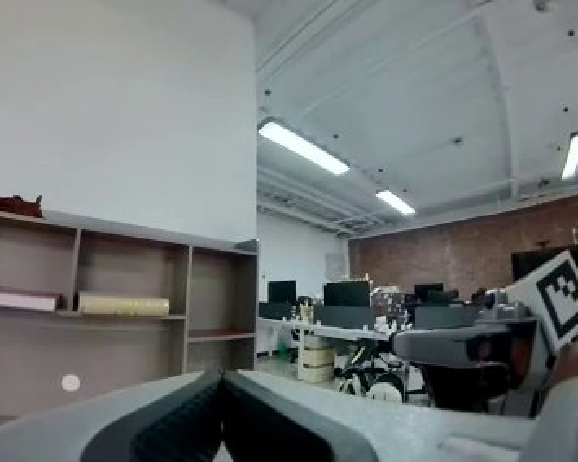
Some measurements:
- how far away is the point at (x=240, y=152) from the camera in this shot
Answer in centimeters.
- 109.1 centimeters
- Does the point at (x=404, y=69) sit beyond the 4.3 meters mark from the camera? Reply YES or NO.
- NO
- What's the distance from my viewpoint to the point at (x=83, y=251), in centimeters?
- 55.1 centimeters
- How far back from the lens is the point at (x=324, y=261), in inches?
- 222.8 inches
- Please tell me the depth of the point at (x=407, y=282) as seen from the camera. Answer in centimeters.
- 527.2 centimeters
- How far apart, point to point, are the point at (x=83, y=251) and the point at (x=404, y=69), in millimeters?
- 2677 millimeters
